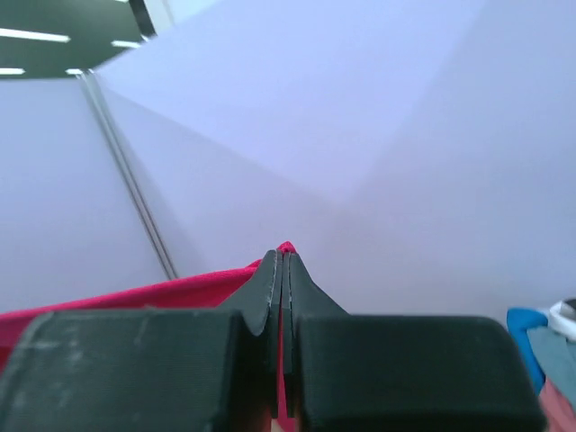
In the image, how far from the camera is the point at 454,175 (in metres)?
0.73

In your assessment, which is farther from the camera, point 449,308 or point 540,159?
point 449,308

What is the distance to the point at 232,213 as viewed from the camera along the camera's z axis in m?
0.99

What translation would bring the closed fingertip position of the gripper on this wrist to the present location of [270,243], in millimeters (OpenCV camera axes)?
(-50, 59, 832)

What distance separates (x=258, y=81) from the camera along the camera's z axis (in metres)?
0.82

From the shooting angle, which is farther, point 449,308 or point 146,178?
point 146,178

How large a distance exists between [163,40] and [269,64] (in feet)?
0.98

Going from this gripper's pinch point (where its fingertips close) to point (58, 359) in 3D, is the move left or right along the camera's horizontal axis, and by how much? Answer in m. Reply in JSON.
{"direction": "left", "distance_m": 0.018}

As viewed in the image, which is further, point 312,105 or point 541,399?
point 312,105

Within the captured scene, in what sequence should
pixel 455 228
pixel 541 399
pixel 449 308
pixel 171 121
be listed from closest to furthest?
1. pixel 541 399
2. pixel 455 228
3. pixel 449 308
4. pixel 171 121

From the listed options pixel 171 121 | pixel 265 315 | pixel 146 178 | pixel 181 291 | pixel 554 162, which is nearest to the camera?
pixel 265 315

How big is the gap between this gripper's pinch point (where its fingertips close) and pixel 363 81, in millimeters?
670

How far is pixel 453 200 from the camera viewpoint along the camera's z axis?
74.7 cm

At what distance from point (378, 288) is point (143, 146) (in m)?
0.78

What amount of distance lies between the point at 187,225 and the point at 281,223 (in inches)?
12.69

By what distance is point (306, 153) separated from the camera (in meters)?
0.84

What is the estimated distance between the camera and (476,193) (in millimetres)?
724

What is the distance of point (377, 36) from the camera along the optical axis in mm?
688

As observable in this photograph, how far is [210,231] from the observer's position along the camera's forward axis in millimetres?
1053

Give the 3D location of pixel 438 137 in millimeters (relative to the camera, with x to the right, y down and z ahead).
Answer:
(303, -159, 712)

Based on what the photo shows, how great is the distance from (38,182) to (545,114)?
1.11 meters

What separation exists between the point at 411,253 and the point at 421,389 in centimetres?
84.8

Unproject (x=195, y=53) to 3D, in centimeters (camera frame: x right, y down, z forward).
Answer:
(-22.8, -39.5, 85.5)

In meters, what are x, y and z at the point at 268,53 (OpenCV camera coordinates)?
(-0.046, -0.362, 0.785)

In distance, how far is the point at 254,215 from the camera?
967 mm

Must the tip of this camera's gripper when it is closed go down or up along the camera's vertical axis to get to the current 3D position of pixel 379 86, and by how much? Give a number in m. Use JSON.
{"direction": "up", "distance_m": 0.282}

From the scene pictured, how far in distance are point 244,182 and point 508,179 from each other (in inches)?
23.93
